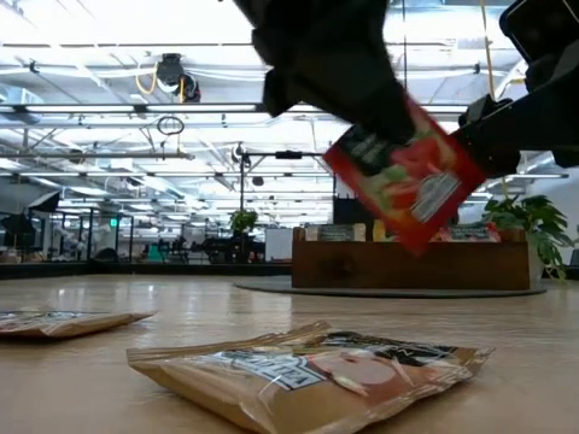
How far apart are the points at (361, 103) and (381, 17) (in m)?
0.044
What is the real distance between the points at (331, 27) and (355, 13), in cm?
1.6
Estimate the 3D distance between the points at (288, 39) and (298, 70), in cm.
1.7
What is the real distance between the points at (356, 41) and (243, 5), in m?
0.065
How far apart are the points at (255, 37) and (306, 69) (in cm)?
5.0
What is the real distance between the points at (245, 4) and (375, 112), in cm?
9.1
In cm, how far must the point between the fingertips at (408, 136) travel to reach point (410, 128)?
0.6
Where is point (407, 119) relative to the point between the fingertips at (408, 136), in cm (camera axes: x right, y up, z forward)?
-0.2, 0.8, -0.6
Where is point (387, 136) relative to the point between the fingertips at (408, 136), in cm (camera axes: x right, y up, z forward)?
-1.1, 0.0, 0.2
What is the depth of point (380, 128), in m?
0.216
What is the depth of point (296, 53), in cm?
19.5
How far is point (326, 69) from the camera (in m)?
0.194
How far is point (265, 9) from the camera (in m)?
0.197
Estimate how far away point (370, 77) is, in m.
0.205
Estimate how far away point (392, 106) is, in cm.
21.0
